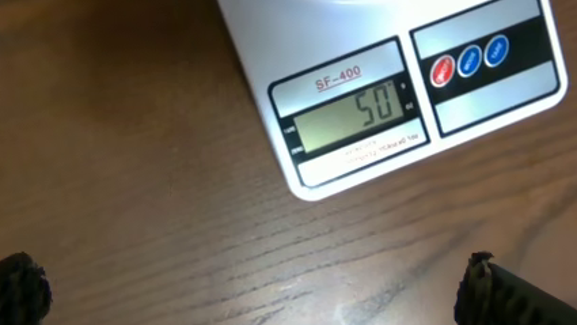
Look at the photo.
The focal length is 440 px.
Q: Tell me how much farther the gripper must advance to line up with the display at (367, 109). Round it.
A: Around 12 centimetres
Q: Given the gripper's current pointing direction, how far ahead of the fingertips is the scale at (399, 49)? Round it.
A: Around 14 centimetres
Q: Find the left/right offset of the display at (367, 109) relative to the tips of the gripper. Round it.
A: 5 centimetres to the right
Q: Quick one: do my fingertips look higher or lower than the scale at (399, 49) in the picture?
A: Lower
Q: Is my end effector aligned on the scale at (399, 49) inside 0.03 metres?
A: No
